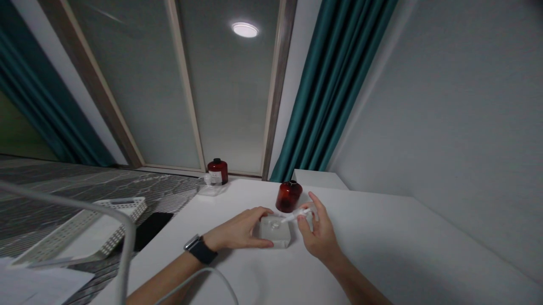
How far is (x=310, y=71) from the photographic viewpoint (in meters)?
0.873

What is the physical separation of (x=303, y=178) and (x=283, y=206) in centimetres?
80.1

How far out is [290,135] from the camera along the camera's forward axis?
1179mm

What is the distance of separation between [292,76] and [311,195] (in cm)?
115.6

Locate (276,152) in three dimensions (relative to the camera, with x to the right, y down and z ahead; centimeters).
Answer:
(5.5, -2.8, 137.0)

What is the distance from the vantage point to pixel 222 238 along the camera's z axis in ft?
0.914

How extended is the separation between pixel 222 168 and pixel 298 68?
1072 millimetres

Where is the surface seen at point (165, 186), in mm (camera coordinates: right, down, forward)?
(-626, 255, 791)

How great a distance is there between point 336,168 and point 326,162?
0.169m

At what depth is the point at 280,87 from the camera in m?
1.056

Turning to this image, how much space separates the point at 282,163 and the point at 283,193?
961 millimetres

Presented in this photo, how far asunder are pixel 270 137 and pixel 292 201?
0.998 m

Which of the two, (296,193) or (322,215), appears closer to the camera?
(322,215)

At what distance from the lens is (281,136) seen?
48.98 inches

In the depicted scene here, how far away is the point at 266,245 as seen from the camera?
0.283 metres

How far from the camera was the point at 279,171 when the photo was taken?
56.46 inches

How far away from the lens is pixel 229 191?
1.760 ft

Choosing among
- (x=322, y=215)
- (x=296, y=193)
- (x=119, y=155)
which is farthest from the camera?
(x=119, y=155)

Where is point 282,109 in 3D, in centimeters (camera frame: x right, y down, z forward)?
(9.6, -51.2, 114.9)

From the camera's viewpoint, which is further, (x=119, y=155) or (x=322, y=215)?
(x=119, y=155)

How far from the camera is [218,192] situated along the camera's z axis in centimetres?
51.7

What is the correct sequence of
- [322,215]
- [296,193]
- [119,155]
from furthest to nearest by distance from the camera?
[119,155] > [296,193] > [322,215]

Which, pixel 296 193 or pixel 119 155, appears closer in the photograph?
pixel 296 193
